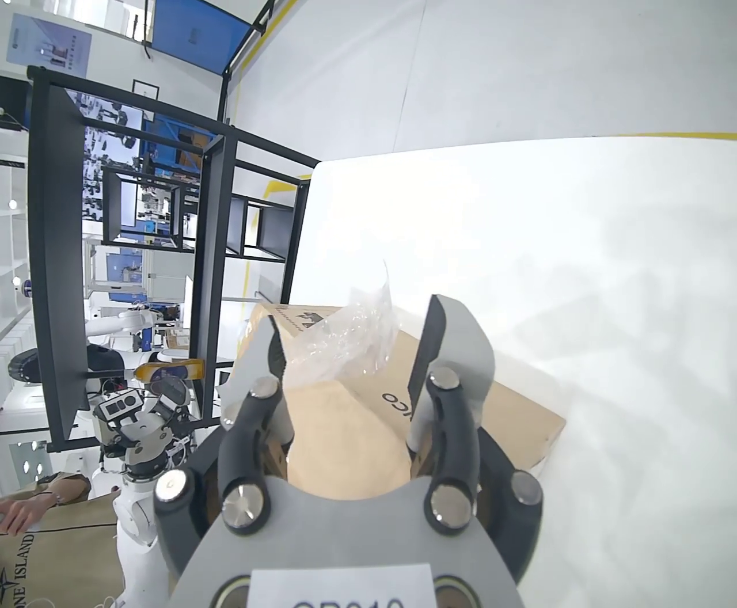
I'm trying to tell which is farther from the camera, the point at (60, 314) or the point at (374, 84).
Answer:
The point at (374, 84)
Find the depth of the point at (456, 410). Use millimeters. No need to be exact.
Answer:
~75 millimetres
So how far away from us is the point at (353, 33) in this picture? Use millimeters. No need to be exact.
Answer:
~1490 millimetres
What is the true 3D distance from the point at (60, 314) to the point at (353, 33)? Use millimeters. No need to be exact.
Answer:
~1915 millimetres
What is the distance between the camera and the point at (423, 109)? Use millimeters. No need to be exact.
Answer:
~1095 millimetres
